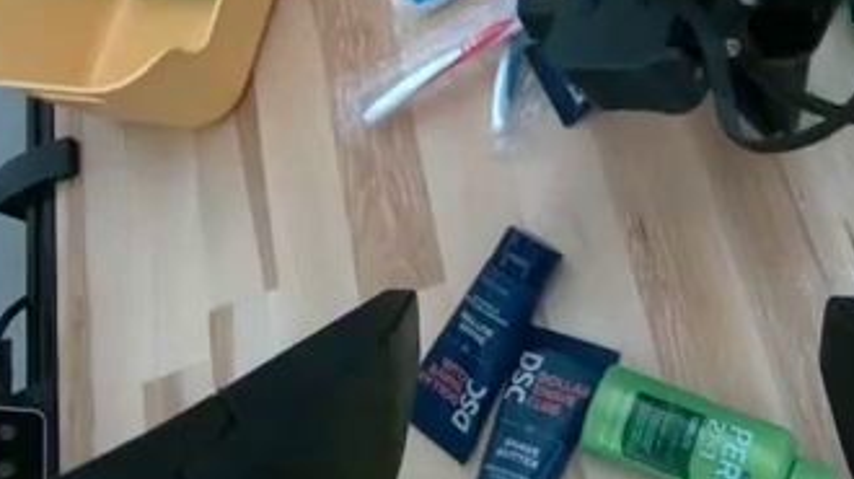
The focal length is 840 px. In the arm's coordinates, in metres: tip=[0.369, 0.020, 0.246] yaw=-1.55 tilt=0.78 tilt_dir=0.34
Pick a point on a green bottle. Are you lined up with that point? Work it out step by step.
Green bottle: at (687, 441)
Spot straight below the gripper: (758, 448)
Error right in the picture ≈ -0.027 m
Error up in the picture ≈ 0.003 m
Picture right, in the arm's axes = (cos(yaw), sin(yaw)) = (cos(-1.55), sin(-1.55)) = (0.021, -1.000)
Picture up, in the arm's axes = (-sin(yaw), cos(yaw)) = (1.000, 0.021)
Move = error right × picture right + error up × picture up = -0.027 × (0.021, -1.000) + 0.003 × (1.000, 0.021) = (0.002, 0.027) m
New position = tip + move = (0.369, 0.020) + (0.002, 0.027) = (0.371, 0.047) m
Distance to move = √(0.002² + 0.027²) = 0.027 m
Lined up (within 0.02 m)? 0.027 ≥ 0.02, so no
